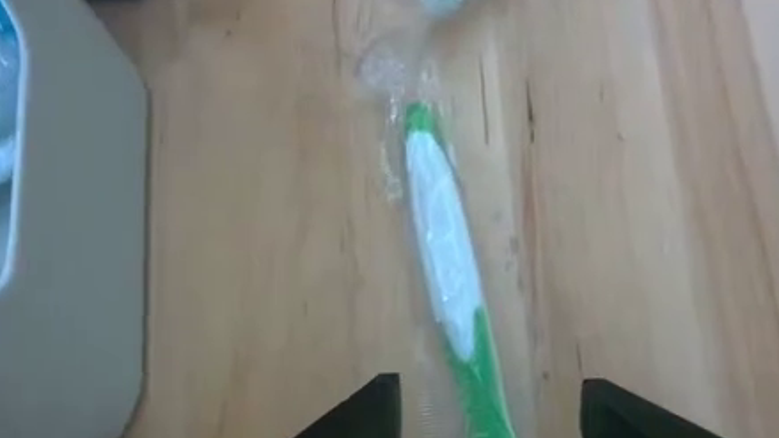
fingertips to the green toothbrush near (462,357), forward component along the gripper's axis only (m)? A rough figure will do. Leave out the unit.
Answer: 0.03
